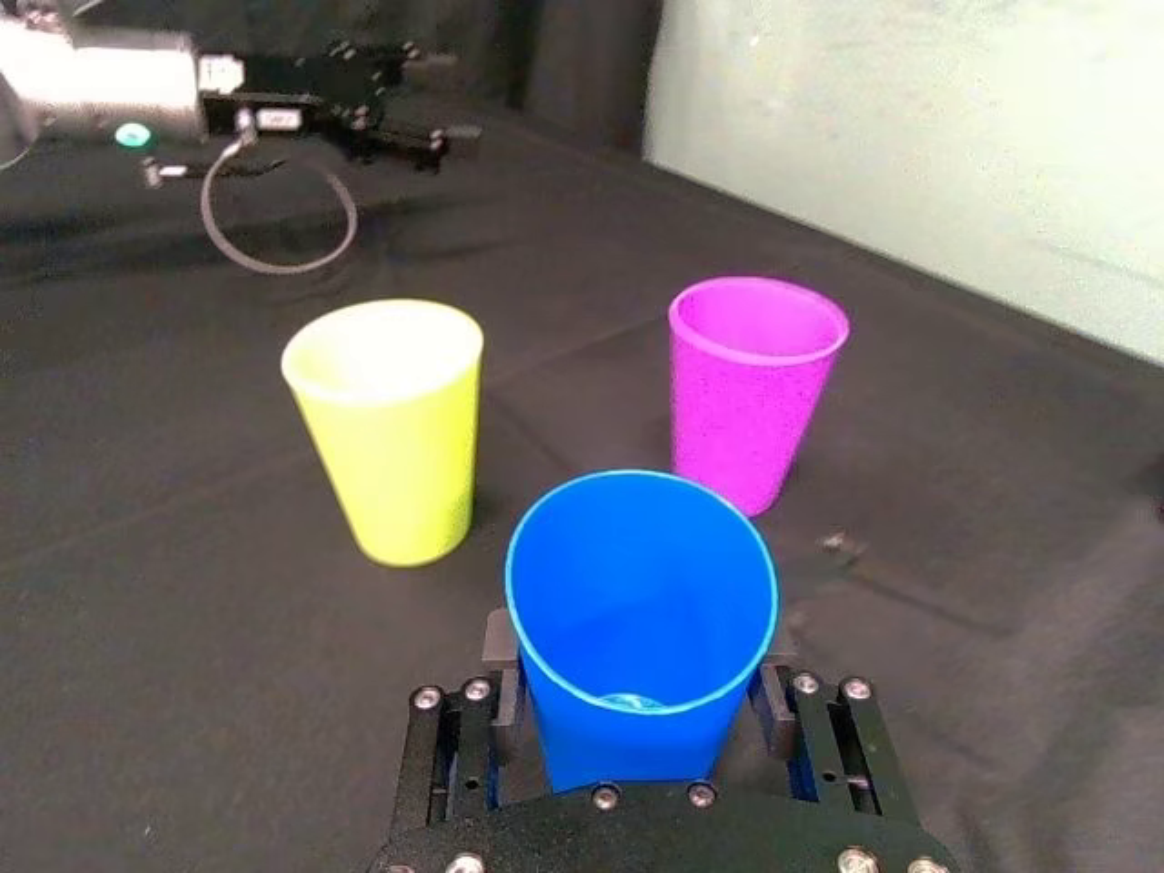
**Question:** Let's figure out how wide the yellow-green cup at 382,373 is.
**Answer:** 5.3 cm

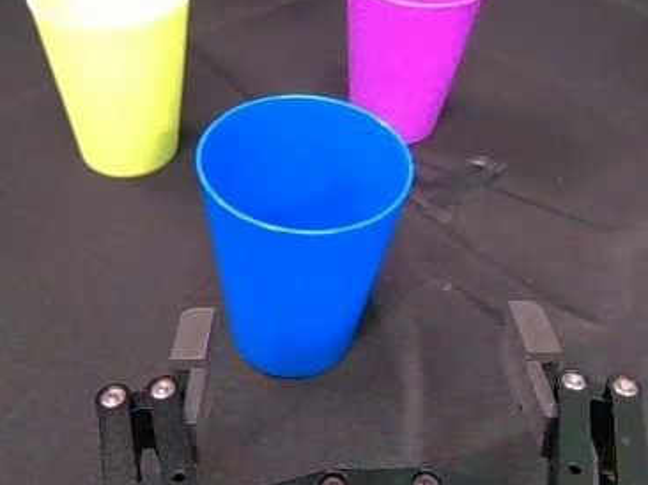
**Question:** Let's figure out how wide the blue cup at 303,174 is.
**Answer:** 5.6 cm

